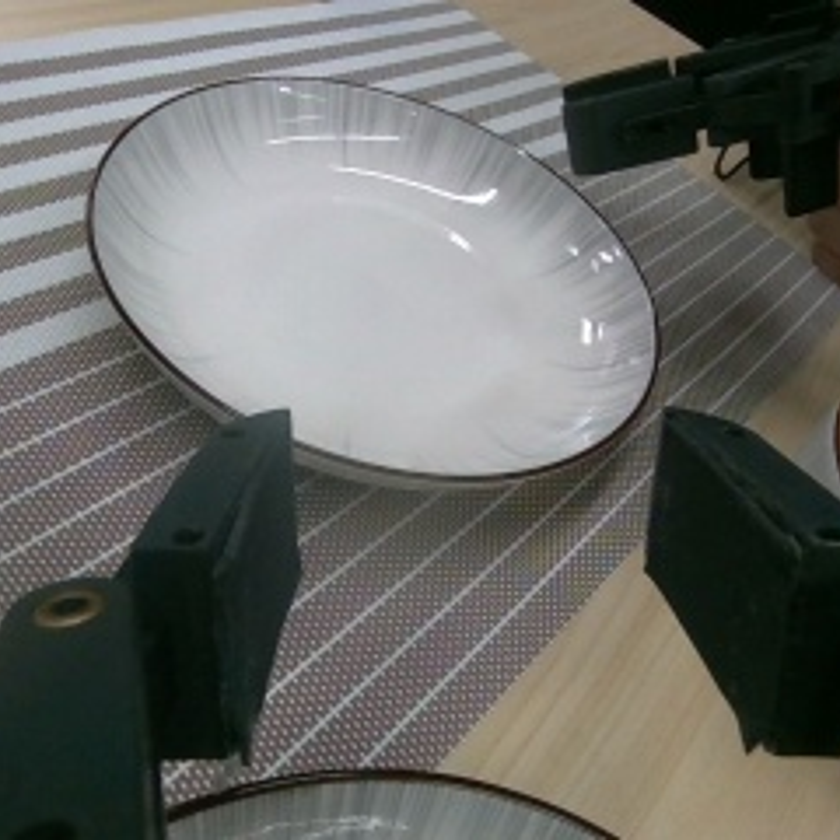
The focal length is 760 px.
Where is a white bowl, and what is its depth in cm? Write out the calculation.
Pixel: (379, 803)
Edge pixels: (180, 805), (551, 805)
Apparent size = 551 - 180 = 371 px
Real size ≈ 6.4 cm
Depth = focal length * real size / apparent size = 760 * 6.4 / 371 = 13.1 cm
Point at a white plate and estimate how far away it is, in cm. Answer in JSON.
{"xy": [369, 278], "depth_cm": 26.5}
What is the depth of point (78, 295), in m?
0.230
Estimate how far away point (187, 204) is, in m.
0.251
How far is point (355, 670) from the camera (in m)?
0.183
